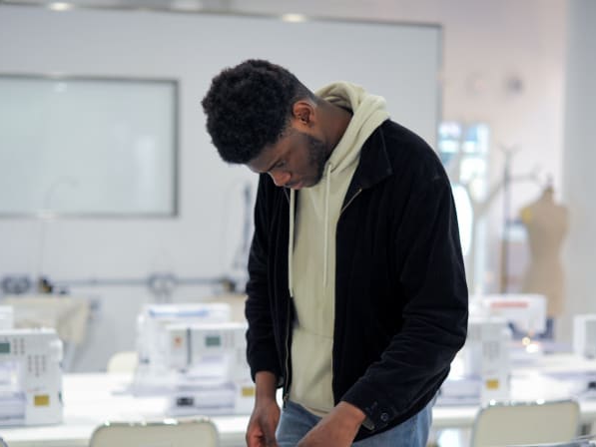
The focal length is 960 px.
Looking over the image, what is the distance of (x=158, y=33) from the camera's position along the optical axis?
19.8 feet

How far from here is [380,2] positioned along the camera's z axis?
7229mm

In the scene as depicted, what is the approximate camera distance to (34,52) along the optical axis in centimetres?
586

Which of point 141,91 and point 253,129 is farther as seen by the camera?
point 141,91

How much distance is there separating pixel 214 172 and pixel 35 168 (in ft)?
3.64

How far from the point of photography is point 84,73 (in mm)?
5937

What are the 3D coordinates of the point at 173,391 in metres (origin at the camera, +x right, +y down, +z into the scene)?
(-0.45, 0.61, 3.47)

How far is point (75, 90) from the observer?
19.5 ft

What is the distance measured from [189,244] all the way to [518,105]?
312 centimetres

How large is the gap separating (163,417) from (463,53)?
193 inches

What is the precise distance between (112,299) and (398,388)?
479 cm

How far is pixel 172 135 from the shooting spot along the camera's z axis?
6.10 meters

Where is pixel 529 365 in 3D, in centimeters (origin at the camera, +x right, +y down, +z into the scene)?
(104, 64, 430)

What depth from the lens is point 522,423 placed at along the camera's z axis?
315 centimetres

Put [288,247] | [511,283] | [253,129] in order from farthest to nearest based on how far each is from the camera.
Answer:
1. [511,283]
2. [288,247]
3. [253,129]

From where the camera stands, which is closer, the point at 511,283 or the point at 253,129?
the point at 253,129

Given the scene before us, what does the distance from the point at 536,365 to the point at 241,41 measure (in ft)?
9.71

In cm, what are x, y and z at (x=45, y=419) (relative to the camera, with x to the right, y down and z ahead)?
(-86, 66, 324)

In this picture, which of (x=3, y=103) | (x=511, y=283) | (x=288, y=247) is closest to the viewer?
(x=288, y=247)

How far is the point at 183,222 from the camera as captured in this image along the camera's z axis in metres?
6.14

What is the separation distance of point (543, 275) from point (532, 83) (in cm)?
212

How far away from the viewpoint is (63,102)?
5.94m

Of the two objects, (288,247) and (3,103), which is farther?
(3,103)
